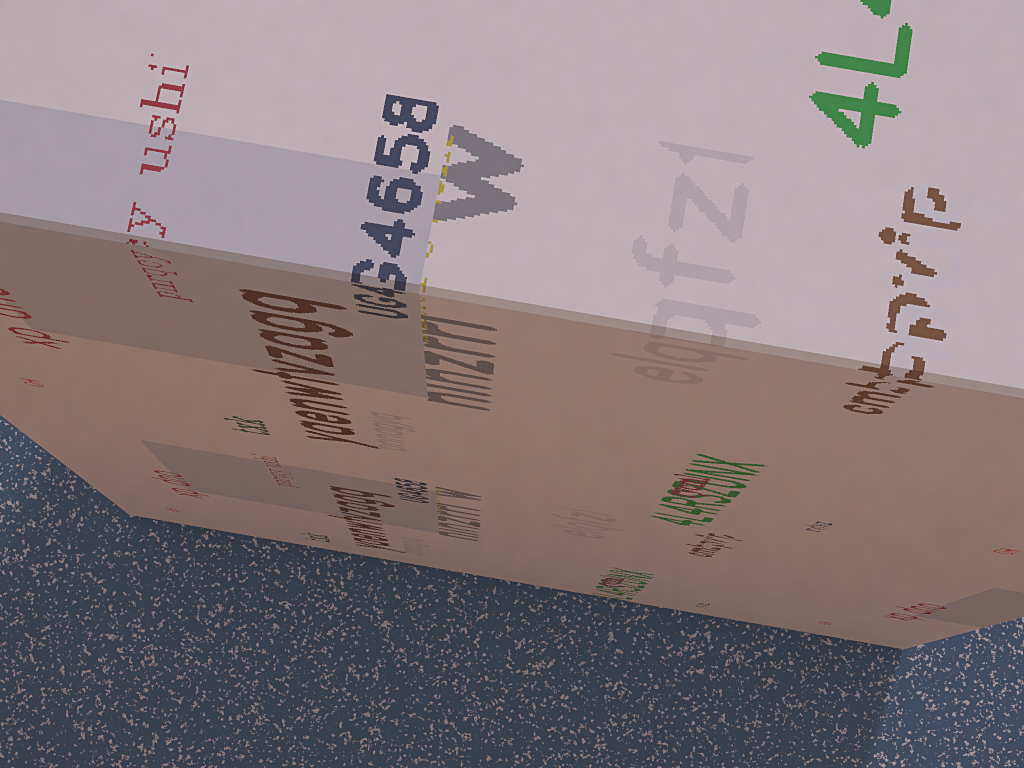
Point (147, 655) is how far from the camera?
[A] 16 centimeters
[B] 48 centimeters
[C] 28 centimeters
B

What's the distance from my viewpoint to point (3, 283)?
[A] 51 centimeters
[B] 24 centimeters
B

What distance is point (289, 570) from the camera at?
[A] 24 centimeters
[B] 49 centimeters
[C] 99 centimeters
B

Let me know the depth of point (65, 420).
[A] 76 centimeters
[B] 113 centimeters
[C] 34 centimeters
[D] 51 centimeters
C

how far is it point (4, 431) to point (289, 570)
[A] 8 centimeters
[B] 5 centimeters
A

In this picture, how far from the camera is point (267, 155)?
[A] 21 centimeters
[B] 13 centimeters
A

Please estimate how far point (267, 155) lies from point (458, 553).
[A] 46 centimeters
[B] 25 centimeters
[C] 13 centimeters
B

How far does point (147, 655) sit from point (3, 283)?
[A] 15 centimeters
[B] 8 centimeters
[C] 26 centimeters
C

